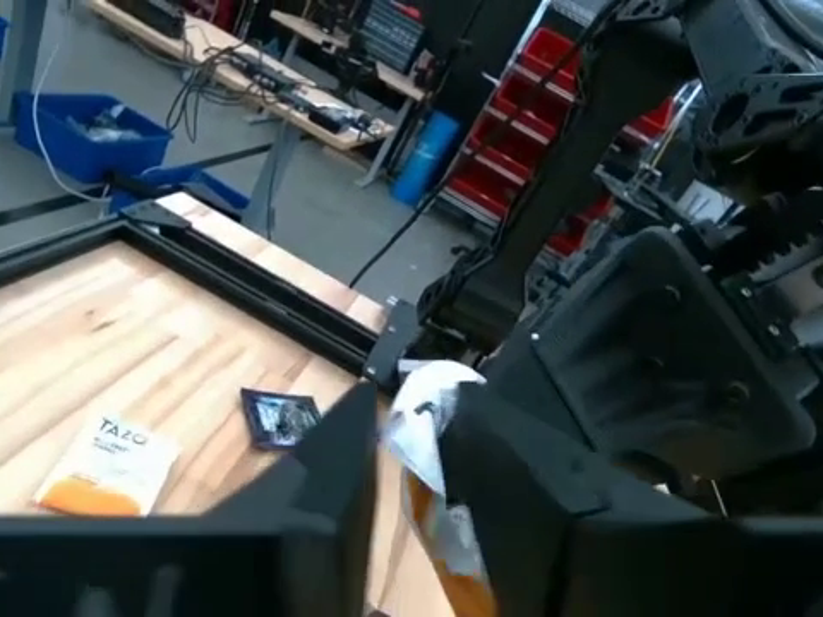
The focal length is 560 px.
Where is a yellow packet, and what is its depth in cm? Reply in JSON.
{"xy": [107, 479], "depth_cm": 36.4}
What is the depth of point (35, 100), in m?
2.332
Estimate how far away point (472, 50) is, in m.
3.762
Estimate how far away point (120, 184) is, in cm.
216.1
